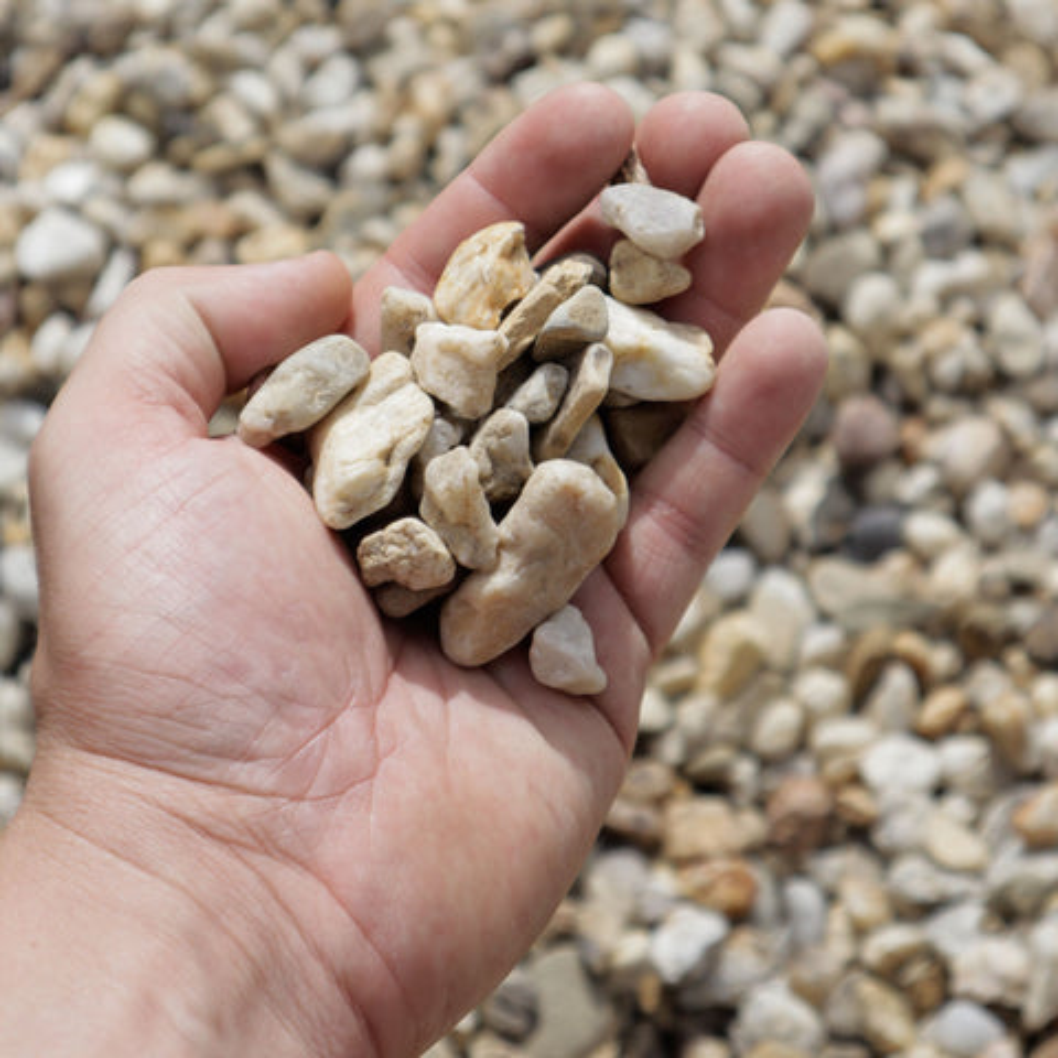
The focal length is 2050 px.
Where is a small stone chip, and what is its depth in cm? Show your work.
Pixel: (532, 563)
Edge pixels: (455, 660), (598, 477)
Span in pixels = √((598 − 455)² + (660 − 477)²) = 232 px
Actual span ≈ 3.7 cm
Depth = focal length × actual span ÷ span in pixels = 2050 × 3.7 ÷ 232 = 32.7 cm
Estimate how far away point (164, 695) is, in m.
0.300
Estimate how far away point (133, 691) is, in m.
0.300
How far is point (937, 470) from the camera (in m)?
0.457
